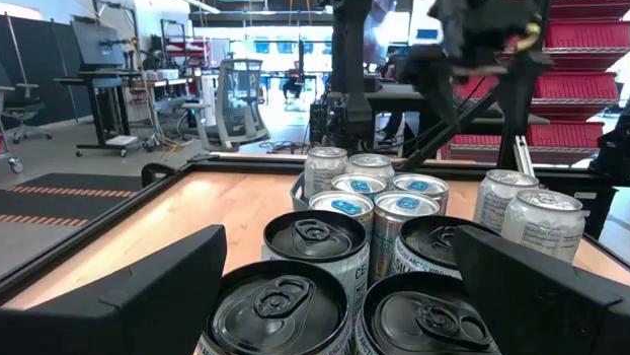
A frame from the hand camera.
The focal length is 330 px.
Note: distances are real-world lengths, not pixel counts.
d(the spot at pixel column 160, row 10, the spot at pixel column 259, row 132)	3.2 m
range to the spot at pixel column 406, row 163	0.9 m
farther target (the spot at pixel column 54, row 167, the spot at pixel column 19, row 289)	the spot at pixel column 54, row 167
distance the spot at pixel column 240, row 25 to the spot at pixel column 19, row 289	5.3 m
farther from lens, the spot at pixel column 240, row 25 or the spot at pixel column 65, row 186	the spot at pixel column 240, row 25
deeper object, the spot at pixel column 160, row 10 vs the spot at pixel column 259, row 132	the spot at pixel column 160, row 10
